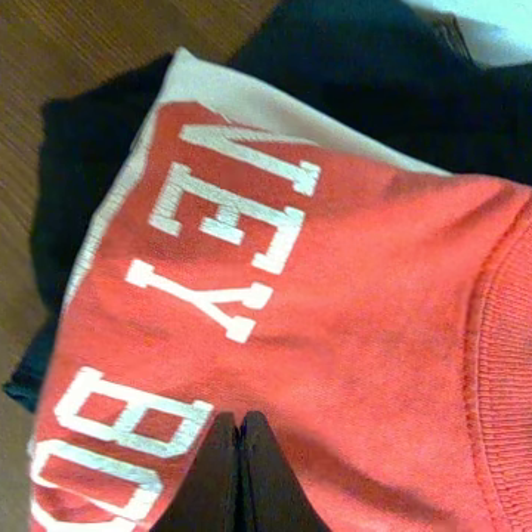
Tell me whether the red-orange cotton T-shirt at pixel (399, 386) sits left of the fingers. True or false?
false
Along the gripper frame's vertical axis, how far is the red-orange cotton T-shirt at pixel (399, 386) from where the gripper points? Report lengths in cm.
down 5.7 cm
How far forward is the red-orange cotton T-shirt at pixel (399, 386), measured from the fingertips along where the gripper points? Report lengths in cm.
about 8.3 cm
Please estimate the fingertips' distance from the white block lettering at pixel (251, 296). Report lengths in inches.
about 3.6 in
